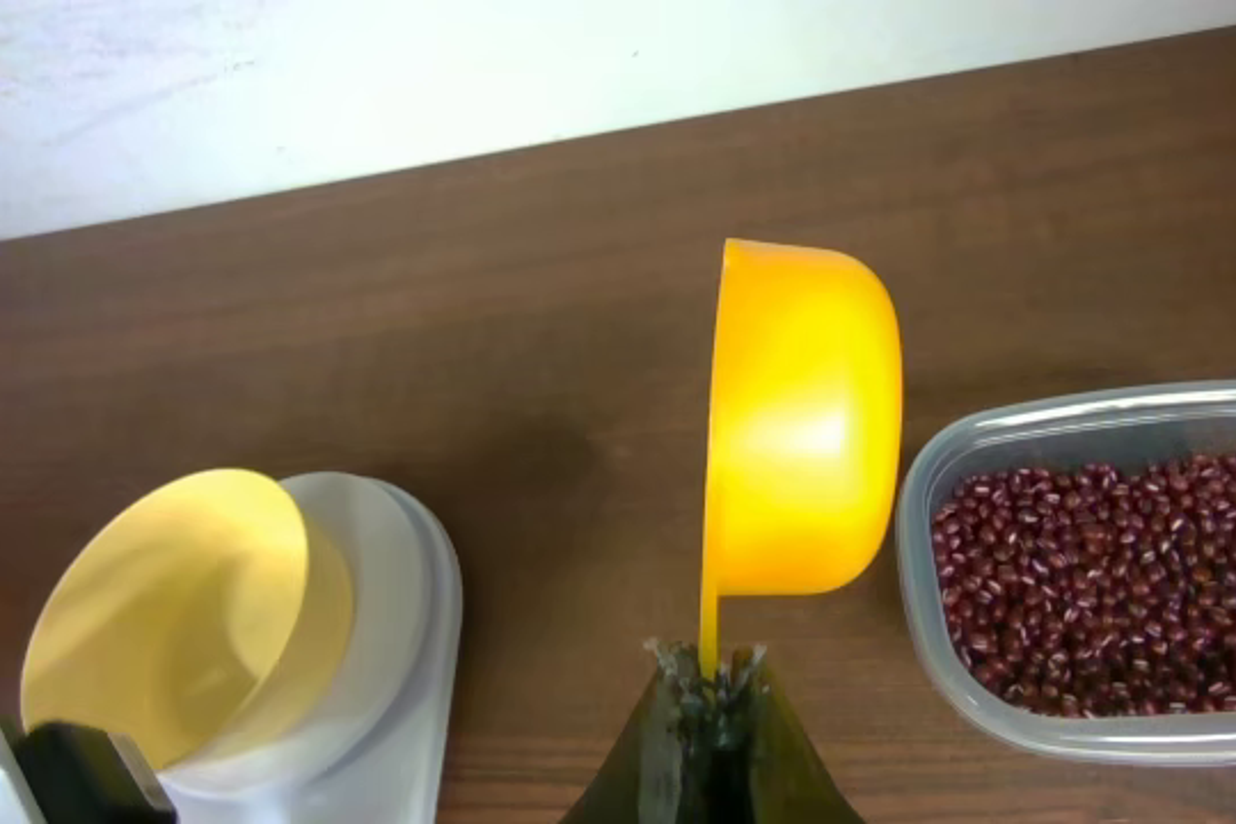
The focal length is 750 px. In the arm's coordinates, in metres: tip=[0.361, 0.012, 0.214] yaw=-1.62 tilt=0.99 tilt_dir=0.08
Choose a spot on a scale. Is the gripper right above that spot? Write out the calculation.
Scale: at (387, 664)
Going straight down, the gripper lands at: (831, 803)
Offset right in the picture ~ -0.177 m
Offset up in the picture ~ 0.048 m
Picture right, in the arm's axes = (cos(yaw), sin(yaw)) = (cos(-1.62), sin(-1.62)) = (-0.049, -0.999)
Picture up, in the arm's axes = (-sin(yaw), cos(yaw)) = (0.999, -0.049)
Move = offset right * picture right + offset up * picture up = -0.177 * (-0.049, -0.999) + 0.048 * (0.999, -0.049) = (0.057, 0.174) m
Goal = tip + move = (0.361, 0.012) + (0.057, 0.174) = (0.418, 0.186) m
Distance to move = sqrt(0.057**2 + 0.174**2) = 0.183 m
Lined up (within 0.02 m)? 0.183 >= 0.02, so no
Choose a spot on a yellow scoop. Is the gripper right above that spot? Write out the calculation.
Yellow scoop: at (797, 413)
Going straight down, the gripper lands at: (831, 803)
Offset right in the picture ~ 0.013 m, ignoring height (the point only appears left of the landing spot because of the viewpoint)
Offset up in the picture ~ 0.029 m
Picture right, in the arm's axes = (cos(yaw), sin(yaw)) = (cos(-1.62), sin(-1.62)) = (-0.049, -0.999)
Picture up, in the arm's axes = (-sin(yaw), cos(yaw)) = (0.999, -0.049)
Move = offset right * picture right + offset up * picture up = 0.013 * (-0.049, -0.999) + 0.029 * (0.999, -0.049) = (0.028, -0.014) m
Goal = tip + move = (0.361, 0.012) + (0.028, -0.014) = (0.389, -0.002) m
Distance to move = sqrt(0.028**2 + (-0.014)**2) = 0.031 m
Lined up (within 0.02 m)? 0.031 >= 0.02, so no
